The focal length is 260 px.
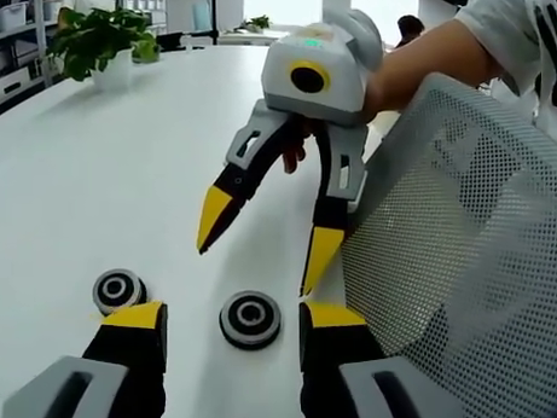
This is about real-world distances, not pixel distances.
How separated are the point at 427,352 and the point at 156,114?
0.563m

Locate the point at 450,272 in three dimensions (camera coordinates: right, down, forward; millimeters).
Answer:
(135, 51, 163)

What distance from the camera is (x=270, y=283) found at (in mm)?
211

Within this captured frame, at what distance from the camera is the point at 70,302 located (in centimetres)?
15.5

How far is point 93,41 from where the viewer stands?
1.490ft

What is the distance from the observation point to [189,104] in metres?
0.505

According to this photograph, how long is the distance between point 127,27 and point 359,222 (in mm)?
768

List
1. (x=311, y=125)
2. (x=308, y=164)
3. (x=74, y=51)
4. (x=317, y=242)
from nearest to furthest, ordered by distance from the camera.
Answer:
(x=317, y=242), (x=311, y=125), (x=308, y=164), (x=74, y=51)

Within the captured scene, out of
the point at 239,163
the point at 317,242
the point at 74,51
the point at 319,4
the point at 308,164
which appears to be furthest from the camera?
the point at 319,4

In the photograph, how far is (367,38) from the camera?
0.444ft

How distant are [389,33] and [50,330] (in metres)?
6.143

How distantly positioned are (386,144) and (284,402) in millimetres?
256

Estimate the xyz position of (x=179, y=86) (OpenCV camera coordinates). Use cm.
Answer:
(-27.4, -34.6, 62.5)

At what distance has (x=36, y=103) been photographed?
562 mm

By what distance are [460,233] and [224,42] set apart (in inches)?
140.18

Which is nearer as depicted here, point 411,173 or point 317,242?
point 317,242

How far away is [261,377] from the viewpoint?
15.0 cm

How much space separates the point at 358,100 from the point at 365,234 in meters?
0.152

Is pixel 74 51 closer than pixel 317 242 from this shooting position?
No

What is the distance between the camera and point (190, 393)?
0.433 feet

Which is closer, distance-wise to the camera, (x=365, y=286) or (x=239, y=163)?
(x=239, y=163)

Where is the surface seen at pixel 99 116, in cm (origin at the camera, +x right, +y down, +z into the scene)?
(-40.0, -20.6, 44.8)

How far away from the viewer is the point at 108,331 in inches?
2.82
